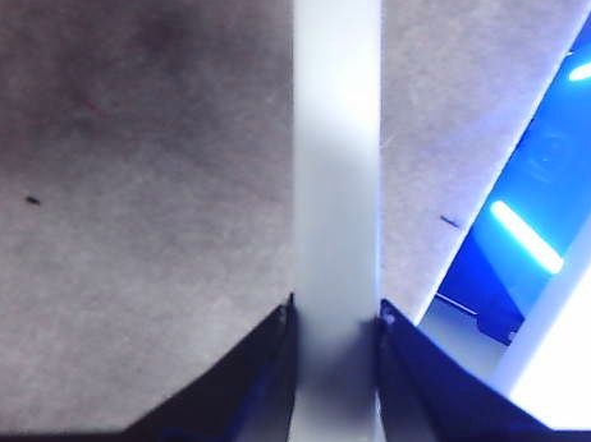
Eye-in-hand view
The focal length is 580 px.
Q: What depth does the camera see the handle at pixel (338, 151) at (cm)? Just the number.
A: 11.3
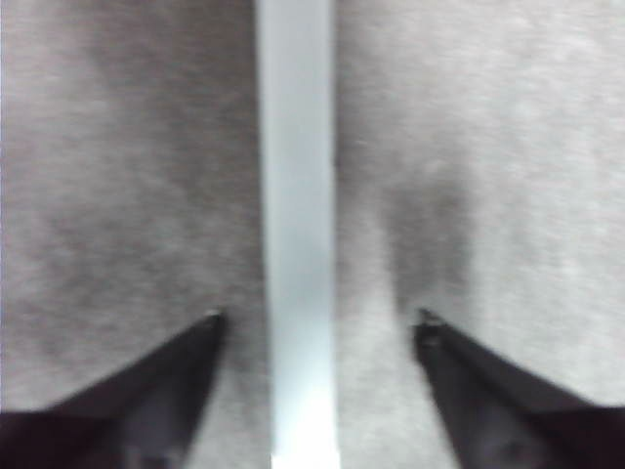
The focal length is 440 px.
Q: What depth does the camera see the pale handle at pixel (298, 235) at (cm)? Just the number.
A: 12.4
